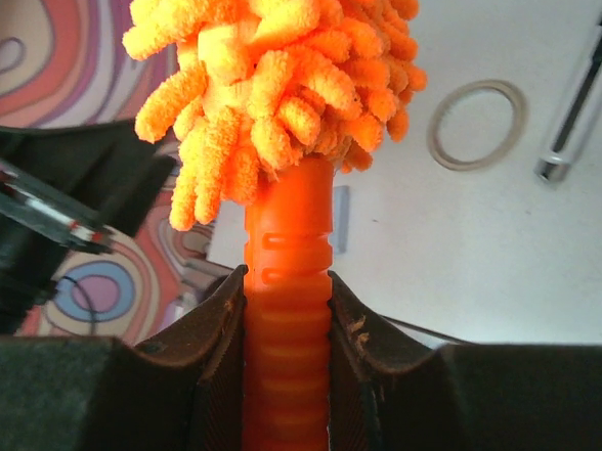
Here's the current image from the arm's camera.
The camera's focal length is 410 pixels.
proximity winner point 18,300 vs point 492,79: point 18,300
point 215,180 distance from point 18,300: 0.24 m
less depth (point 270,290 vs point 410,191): point 270,290
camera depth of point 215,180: 0.09 m
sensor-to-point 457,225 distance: 0.40 m
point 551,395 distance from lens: 0.03 m
